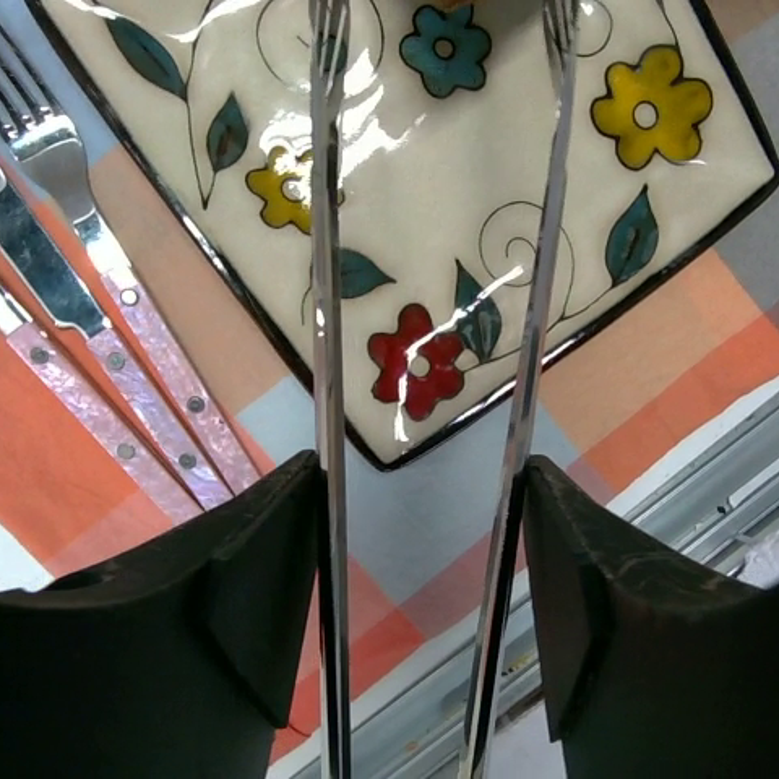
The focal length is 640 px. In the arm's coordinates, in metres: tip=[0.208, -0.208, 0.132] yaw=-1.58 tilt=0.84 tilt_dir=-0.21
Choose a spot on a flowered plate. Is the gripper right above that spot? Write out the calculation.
Flowered plate: pixel (200, 81)
Spot straight below the gripper: (378, 420)
Error right in the picture ≈ -0.063 m
Error up in the picture ≈ 0.123 m
Picture right, in the arm's axes = (cos(yaw), sin(yaw)) = (cos(-1.58), sin(-1.58)) = (-0.009, -1.000)
Picture up, in the arm's axes = (-sin(yaw), cos(yaw)) = (1.000, -0.009)
Move = error right × picture right + error up × picture up = -0.063 × (-0.009, -1.000) + 0.123 × (1.000, -0.009) = (0.124, 0.062) m
New position = tip + move = (0.208, -0.208) + (0.124, 0.062) = (0.332, -0.146) m
Distance to move = √(0.124² + 0.062²) = 0.139 m
Lined up (within 0.02 m)? 0.139 ≥ 0.02, so no
